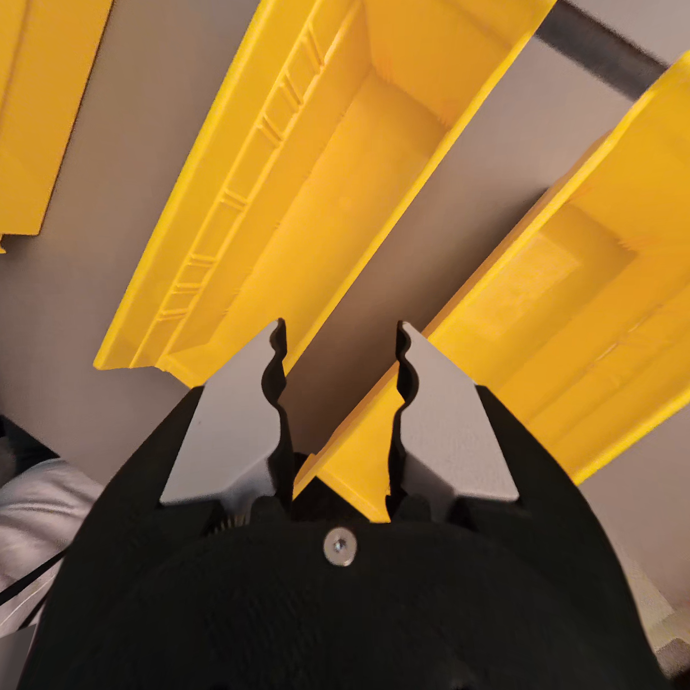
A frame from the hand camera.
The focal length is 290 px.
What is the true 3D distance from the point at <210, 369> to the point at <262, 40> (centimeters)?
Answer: Approx. 21.3 cm
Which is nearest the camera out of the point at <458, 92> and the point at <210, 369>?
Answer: The point at <458, 92>
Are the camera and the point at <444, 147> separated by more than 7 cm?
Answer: Yes
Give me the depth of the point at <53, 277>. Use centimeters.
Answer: Approx. 29.9 cm
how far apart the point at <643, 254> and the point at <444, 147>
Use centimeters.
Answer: Approx. 17.6 cm
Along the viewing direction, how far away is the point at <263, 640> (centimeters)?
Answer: Approx. 4.0 cm
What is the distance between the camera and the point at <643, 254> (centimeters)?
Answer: Approx. 20.0 cm
